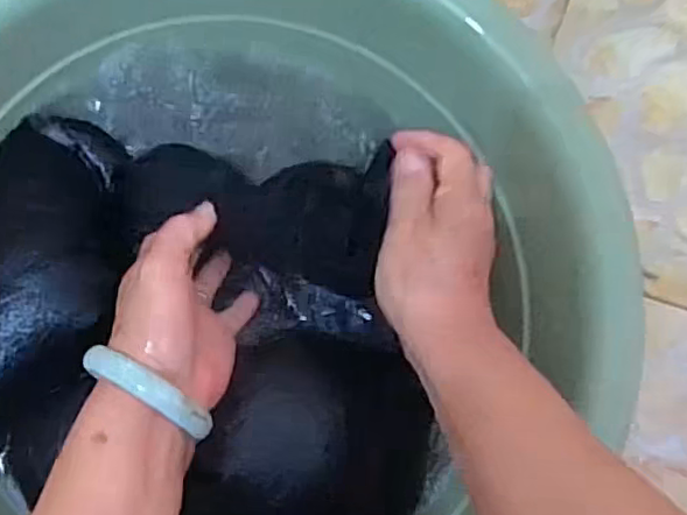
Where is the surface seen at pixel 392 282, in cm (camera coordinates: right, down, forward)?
(2.2, 1.5, 39.8)

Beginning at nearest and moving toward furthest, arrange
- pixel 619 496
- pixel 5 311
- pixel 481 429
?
pixel 619 496
pixel 481 429
pixel 5 311

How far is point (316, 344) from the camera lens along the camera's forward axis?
1.555ft

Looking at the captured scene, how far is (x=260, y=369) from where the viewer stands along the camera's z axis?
466 mm

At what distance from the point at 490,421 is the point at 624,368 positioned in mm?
104

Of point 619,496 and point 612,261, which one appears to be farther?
point 612,261

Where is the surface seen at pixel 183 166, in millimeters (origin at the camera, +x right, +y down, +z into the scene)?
(-106, -58, 456)

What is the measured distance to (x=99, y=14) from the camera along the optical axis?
1.421 feet

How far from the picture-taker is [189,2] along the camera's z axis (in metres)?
0.445

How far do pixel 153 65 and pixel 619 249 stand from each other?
0.992ft

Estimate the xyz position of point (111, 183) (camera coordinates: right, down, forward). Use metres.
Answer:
(-0.157, -0.049, 0.460)

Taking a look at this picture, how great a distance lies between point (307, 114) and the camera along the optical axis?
0.496 metres

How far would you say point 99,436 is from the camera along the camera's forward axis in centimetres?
30.6

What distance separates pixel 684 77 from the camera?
0.607m

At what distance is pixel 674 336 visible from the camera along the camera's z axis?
0.588 m

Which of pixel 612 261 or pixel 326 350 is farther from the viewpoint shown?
pixel 326 350

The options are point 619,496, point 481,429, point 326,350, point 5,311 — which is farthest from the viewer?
point 326,350

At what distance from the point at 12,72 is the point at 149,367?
8.67 inches

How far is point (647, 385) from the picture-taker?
58.8cm

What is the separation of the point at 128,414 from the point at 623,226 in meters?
0.278

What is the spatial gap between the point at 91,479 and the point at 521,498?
0.189m

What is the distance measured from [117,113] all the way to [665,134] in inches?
15.85
